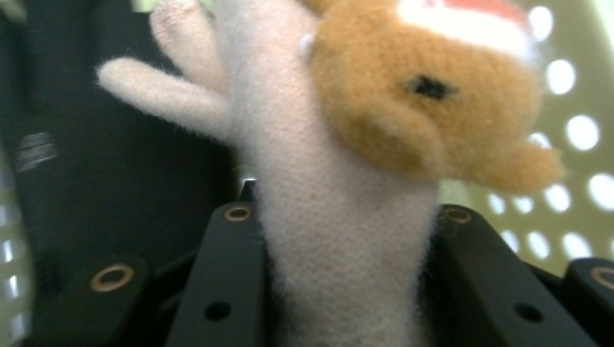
Query: What's the depth of the perforated basket wall at pixel [587, 165] in this frame? Round it. Answer in a sentence.
Result: The distance from the camera to the perforated basket wall at pixel [587, 165] is 8 cm.
Query: Guess how far the plush toy at pixel [342, 211] is from the lens. Round it. Answer in a sentence.
Result: The estimated depth of the plush toy at pixel [342, 211] from the camera is 7 cm.
Query: Could you estimate how far point [258, 266] is from the camera? Round it. Answer in a sentence.
Result: The camera sees point [258, 266] at a depth of 6 cm.
Query: How much distance lies between the perforated basket wall at pixel [587, 165] and the plush toy at pixel [342, 211], point to point? Round it. Answer in a sentence.
Result: Measured in 3D, the distance from the perforated basket wall at pixel [587, 165] to the plush toy at pixel [342, 211] is 6 cm.
Query: Estimate the distance between the camera and point [232, 237]. Round it. Answer in a sentence.
Result: From where the picture was taken, point [232, 237] is about 7 cm away.
Query: What's the range from the camera to point [455, 220]? Round it. Answer in a sentence.
Result: Seen from the camera, point [455, 220] lies at a depth of 8 cm.
Query: From where this photo was taken, how far away is point [463, 294]? Round it. Answer in a sentence.
Result: Point [463, 294] lies at roughly 6 cm from the camera.
Query: how far apart point [232, 237] and point [455, 220]
Round it. Answer in a sentence.
Result: distance from point [232, 237] to point [455, 220] is roughly 5 cm
